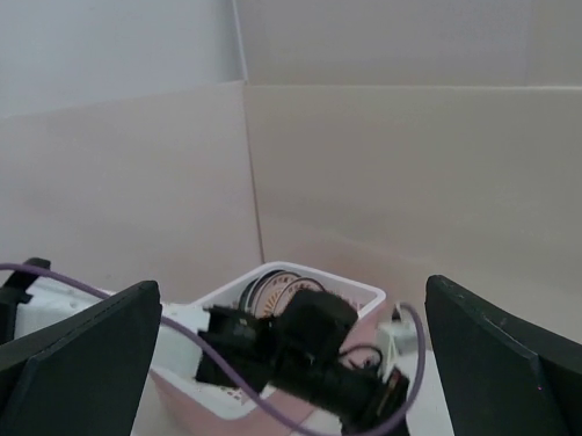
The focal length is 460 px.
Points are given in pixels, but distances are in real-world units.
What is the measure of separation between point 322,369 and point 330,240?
0.597m

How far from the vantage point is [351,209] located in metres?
0.996

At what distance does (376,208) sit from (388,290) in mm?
191

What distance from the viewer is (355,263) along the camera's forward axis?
3.427 ft

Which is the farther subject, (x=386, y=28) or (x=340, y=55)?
(x=340, y=55)

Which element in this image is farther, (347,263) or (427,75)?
(347,263)

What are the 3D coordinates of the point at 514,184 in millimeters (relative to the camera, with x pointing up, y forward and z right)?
(54, 739, 368)

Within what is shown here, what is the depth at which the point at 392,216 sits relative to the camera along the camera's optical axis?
36.57 inches

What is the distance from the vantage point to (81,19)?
2.764ft

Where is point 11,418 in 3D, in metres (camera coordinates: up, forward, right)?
(-0.033, 0.075, -0.046)

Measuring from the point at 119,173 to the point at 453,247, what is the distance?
0.670 m

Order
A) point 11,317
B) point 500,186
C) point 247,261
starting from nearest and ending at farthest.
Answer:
1. point 11,317
2. point 500,186
3. point 247,261

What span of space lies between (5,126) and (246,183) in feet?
1.822

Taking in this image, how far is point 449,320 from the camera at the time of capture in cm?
12.2

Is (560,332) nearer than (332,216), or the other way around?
(560,332)

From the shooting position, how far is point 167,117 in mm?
984

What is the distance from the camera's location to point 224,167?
1.123m

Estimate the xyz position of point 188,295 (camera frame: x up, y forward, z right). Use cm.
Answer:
(-18.8, 111.9, -24.8)

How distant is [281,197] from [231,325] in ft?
2.252

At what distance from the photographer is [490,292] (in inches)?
32.67

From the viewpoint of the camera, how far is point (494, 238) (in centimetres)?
79.2

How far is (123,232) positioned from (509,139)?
2.474ft

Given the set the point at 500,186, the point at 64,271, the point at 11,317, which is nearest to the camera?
the point at 11,317
